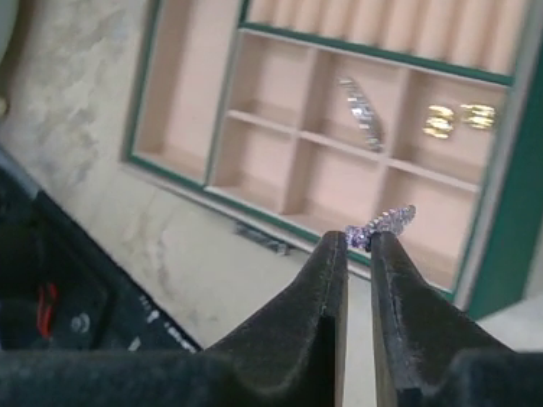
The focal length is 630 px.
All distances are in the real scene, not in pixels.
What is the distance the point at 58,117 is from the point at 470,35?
386 mm

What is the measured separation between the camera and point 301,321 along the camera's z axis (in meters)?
0.091

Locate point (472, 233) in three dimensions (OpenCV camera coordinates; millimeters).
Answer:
(76, 11, 229)

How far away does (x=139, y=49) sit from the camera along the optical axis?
356 millimetres

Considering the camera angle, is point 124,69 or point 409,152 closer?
point 409,152

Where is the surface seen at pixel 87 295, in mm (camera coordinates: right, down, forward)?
(-133, 67, 491)

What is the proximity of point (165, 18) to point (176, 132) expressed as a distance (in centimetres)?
6.4

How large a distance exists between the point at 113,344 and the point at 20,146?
0.667ft

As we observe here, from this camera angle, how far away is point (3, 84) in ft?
1.918

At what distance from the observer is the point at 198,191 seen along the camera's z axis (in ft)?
1.090

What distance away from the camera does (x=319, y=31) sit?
0.927ft

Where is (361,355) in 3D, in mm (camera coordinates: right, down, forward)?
(11, 19, 78)

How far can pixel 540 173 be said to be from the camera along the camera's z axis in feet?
0.810

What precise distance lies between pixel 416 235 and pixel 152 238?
0.773 feet

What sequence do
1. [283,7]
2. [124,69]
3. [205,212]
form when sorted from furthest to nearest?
[124,69] → [205,212] → [283,7]

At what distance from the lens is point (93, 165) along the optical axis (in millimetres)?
499

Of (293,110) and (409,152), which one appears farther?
(293,110)

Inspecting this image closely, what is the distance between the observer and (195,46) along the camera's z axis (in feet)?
1.177

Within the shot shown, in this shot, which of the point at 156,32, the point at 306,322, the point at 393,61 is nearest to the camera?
the point at 306,322

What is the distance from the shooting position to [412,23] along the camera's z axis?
250mm

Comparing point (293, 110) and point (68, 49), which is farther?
point (68, 49)

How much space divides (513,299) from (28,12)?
1.549 feet

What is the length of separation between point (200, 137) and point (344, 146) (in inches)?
4.36
